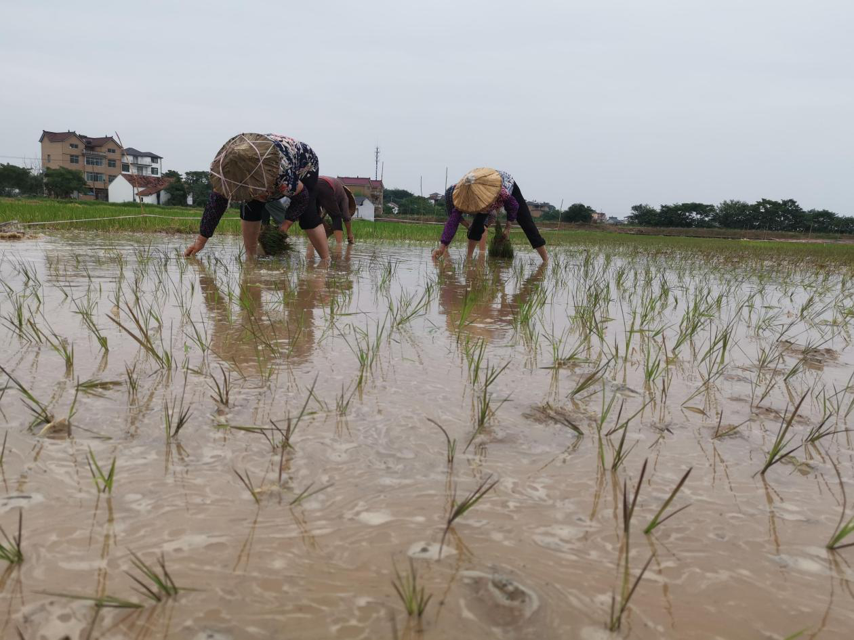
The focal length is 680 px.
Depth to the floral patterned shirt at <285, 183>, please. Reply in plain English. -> 3.91 m or so.
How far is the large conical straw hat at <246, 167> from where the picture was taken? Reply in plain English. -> 3.73 m, roughly.
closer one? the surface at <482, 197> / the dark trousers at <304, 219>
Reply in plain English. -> That would be the dark trousers at <304, 219>.
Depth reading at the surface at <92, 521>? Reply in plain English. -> 1.42 m, roughly.
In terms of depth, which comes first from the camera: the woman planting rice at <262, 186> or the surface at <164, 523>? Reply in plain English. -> The surface at <164, 523> is nearer.
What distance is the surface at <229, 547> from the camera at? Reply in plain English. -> Roughly 1.39 m.
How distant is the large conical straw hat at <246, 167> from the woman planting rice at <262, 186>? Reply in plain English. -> roughly 0.13 m
